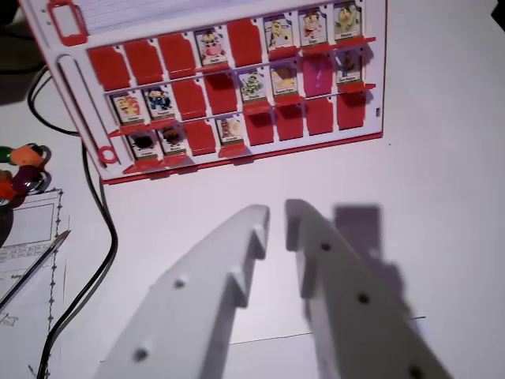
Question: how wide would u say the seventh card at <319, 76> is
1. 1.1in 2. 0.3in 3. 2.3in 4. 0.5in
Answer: 1. 1.1in

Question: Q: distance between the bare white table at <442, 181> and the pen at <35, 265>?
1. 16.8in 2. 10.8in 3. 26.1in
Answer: 1. 16.8in

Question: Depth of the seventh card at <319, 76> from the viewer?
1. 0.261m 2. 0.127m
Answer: 1. 0.261m

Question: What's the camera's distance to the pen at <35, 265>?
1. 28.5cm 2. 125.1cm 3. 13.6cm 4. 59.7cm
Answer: 1. 28.5cm

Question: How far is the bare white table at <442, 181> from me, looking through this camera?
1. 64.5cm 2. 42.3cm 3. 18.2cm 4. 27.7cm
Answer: 4. 27.7cm

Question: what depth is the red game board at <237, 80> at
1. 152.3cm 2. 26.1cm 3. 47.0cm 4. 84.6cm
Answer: 2. 26.1cm

